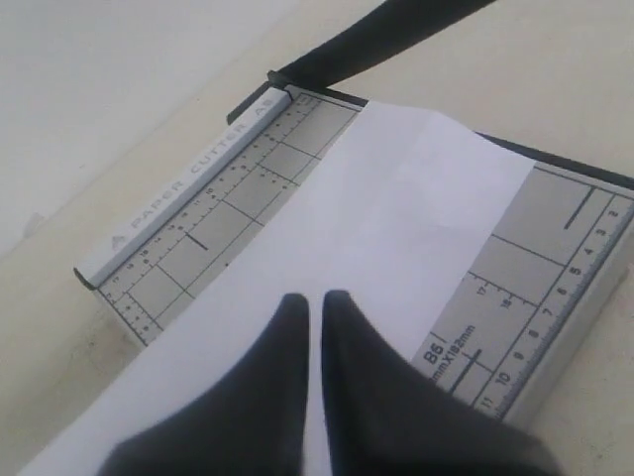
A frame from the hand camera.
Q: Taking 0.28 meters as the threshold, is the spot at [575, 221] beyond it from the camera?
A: no
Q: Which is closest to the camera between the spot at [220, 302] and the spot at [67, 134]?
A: The spot at [220, 302] is closer to the camera.
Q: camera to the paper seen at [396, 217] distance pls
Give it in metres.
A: About 0.230 meters.
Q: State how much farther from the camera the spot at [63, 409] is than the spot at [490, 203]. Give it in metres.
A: The spot at [63, 409] is farther by 0.060 meters.
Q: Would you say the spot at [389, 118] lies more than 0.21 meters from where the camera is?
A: yes
